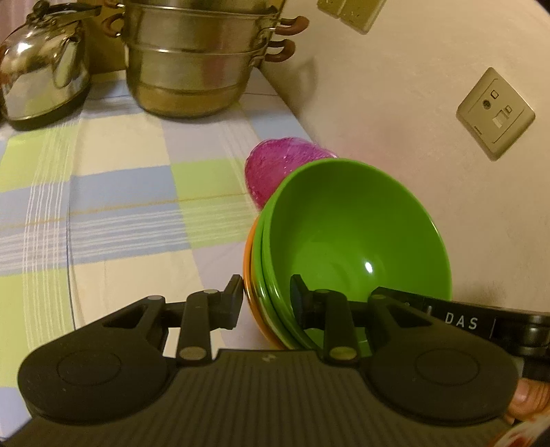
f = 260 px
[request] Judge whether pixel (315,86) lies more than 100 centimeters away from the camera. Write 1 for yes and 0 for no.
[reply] 0
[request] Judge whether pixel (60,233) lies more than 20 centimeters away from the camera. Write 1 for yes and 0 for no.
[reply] 1
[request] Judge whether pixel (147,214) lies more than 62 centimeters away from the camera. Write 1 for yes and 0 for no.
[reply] 0
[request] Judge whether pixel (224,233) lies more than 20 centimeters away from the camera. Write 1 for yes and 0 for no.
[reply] 1
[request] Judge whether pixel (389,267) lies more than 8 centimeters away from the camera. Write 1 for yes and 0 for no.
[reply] 1
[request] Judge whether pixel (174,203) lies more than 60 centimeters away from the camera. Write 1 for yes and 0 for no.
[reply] 0
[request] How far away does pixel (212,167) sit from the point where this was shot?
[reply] 39.6 centimeters from the camera.
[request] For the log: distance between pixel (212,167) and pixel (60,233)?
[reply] approx 25.3 centimeters
